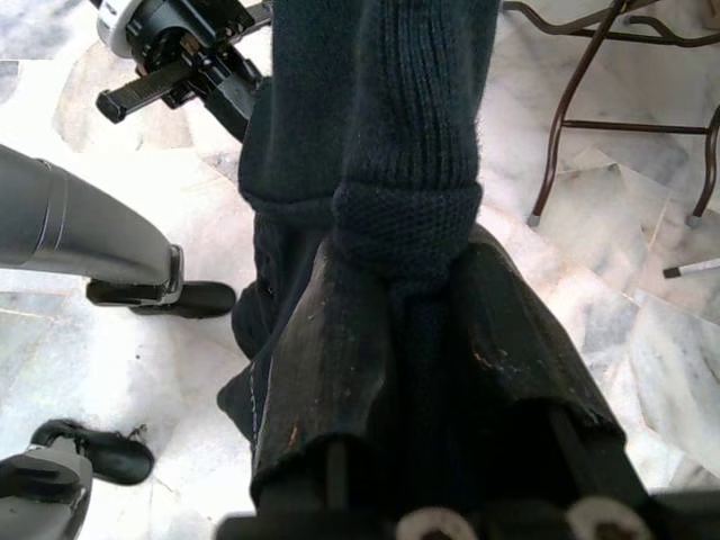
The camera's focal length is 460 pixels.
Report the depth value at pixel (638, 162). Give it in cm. 106.2 cm.
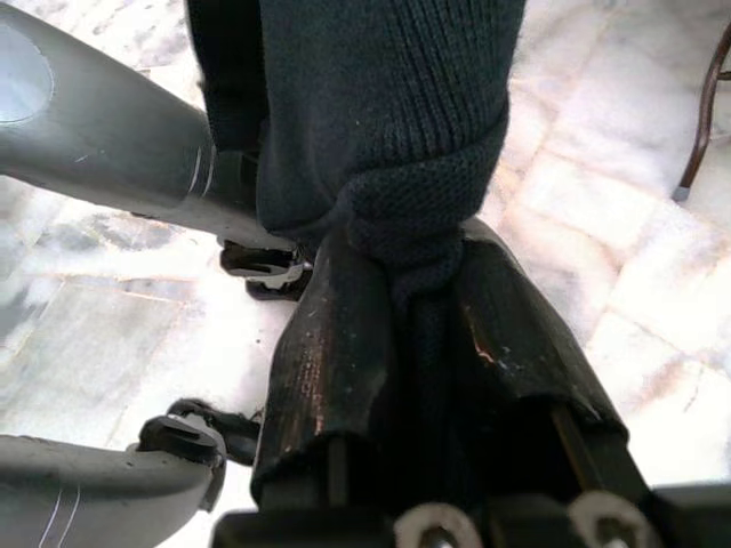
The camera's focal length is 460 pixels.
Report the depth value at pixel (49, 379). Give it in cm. 79.0 cm.
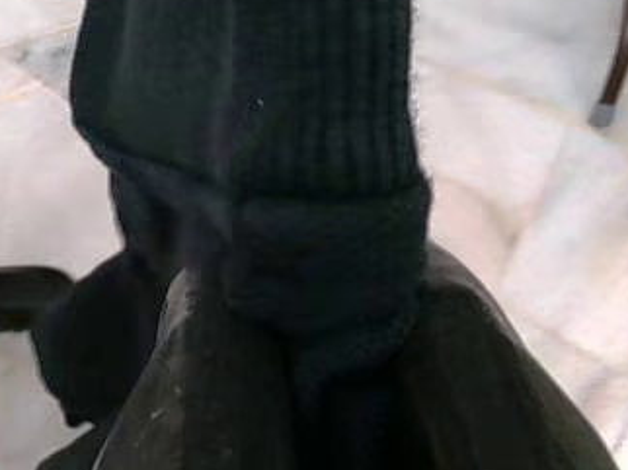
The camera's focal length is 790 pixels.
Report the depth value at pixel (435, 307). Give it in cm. 6.8 cm.
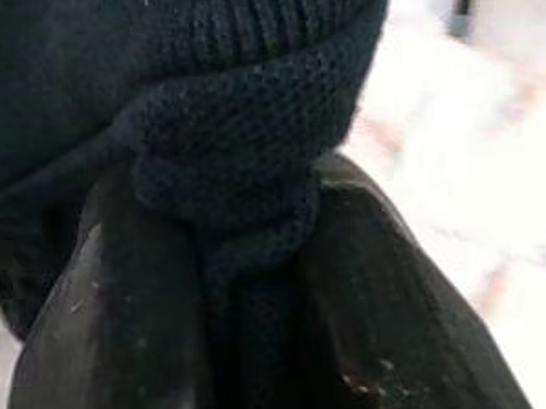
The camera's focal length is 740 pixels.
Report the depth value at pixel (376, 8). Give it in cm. 6.8 cm.
